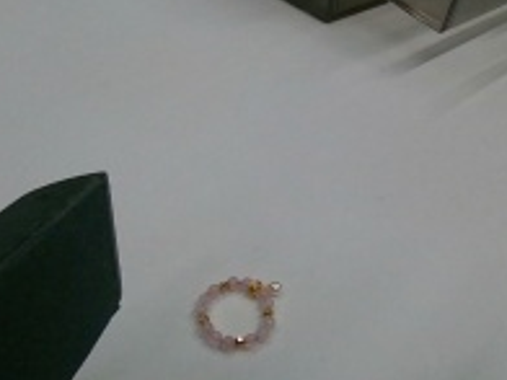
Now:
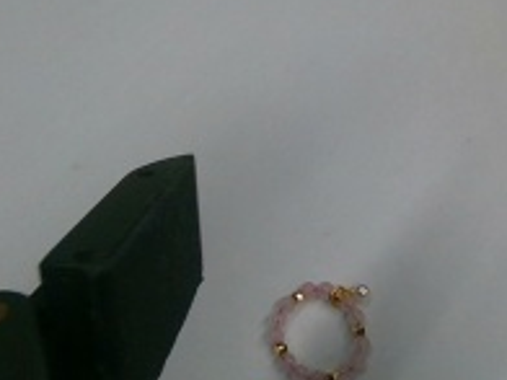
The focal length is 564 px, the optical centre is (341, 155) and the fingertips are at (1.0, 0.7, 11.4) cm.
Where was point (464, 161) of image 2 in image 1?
[376, 211]
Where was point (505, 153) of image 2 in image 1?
[411, 209]
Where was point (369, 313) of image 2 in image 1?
[280, 303]
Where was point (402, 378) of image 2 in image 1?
[300, 350]
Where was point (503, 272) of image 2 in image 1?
[398, 287]
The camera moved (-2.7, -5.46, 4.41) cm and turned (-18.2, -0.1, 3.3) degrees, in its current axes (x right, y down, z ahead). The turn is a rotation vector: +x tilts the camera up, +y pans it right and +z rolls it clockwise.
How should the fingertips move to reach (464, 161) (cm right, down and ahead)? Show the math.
In image 1: (376, 211)
Lens distortion: small
With the camera's turn undone = (376, 211) rotated by (18.2, 0.1, -3.3) degrees = (376, 28)
Shift in y = 28 − 161 = -133 px
Pixels from centre = 28 − 155 = -127 px
Depth = (focal length × move down − pixels from centre × move ahead) / shift = (564 × (-5.46) − (-127) × 4.41) / (-133) = (-3079.44 − (-560.07)) / (-133) = -2519.37 / (-133) = 18.9 cm
Right of the camera = (x − centre x) × depth / focal length = (464 − 341) × 18.9 / 564 = 4.1 cm
Down from the camera = (y − centre y) × depth / focal length = (161 − 155) × 18.9 / 564 = 0.2 cm
Offset = (right, down, depth) − fingertips = (4.1, 0.2, 18.9) − (1.0, 0.7, 11.4) = (3.1, -0.5, 7.5) cm
Between the fingers? no
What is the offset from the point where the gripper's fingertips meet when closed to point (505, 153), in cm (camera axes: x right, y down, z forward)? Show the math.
In image 1: (411, 209)
Lens distortion: small
With the camera's turn undone = (411, 209) rotated by (18.2, 0.1, -3.3) degrees = (411, 23)
Shift in y = 23 − 153 = -130 px
Pixels from centre = 23 − 155 = -132 px
Depth = (focal length × move down − pixels from centre × move ahead) / shift = (564 × (-5.46) − (-132) × 4.41) / (-130) = (-3079.44 − (-582.12)) / (-130) = -2497.32 / (-130) = 19.2 cm
Right of the camera = (x − centre x) × depth / focal length = (505 − 341) × 19.2 / 564 = 5.6 cm
Down from the camera = (y − centre y) × depth / focal length = (153 − 155) × 19.2 / 564 = -0.1 cm
Offset = (right, down, depth) − fingertips = (5.6, -0.1, 19.2) − (1.0, 0.7, 11.4) = (4.6, -0.8, 7.8) cm
Between the fingers? no
